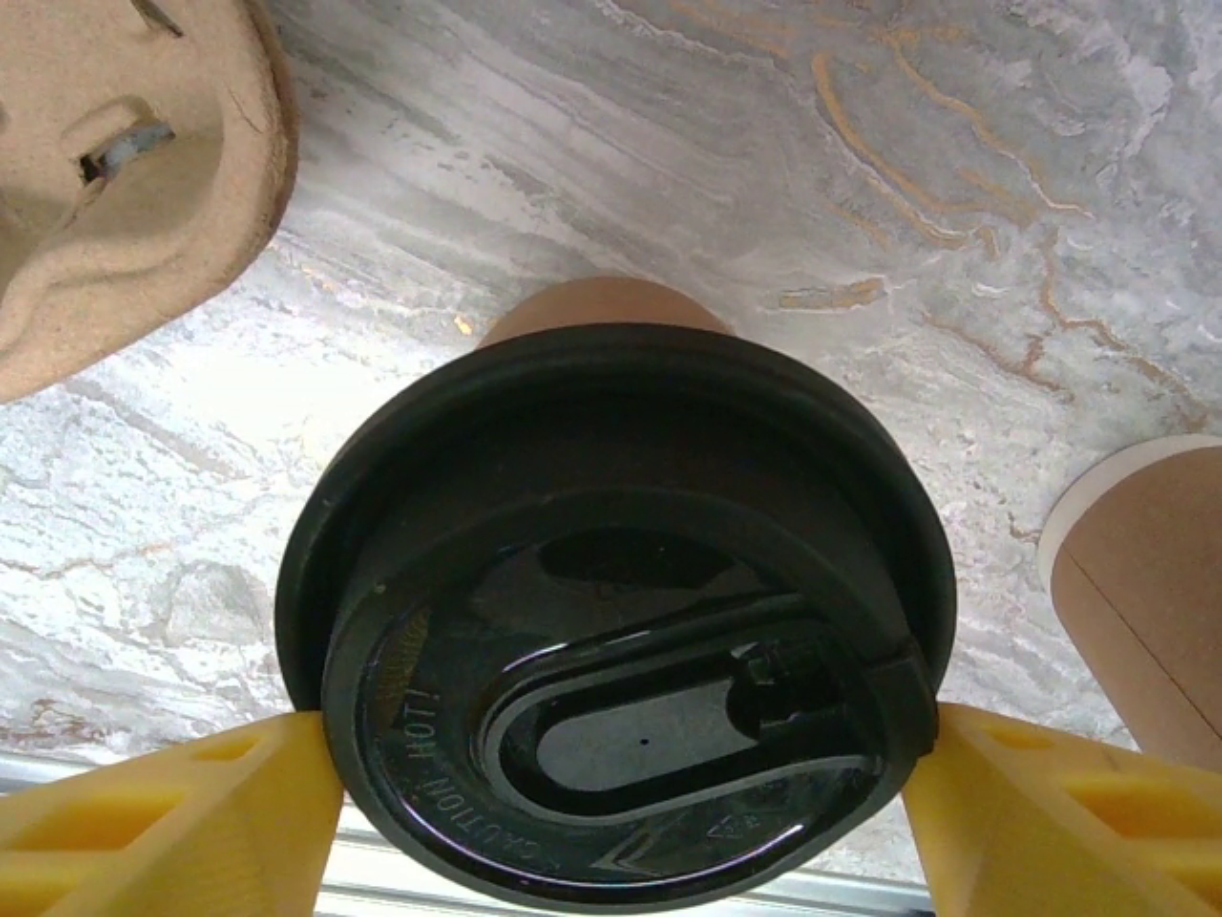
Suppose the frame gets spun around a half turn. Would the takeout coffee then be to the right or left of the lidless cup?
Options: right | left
right
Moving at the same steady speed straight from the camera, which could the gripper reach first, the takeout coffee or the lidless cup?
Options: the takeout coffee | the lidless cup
the takeout coffee
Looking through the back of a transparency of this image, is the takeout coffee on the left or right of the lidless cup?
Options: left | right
right
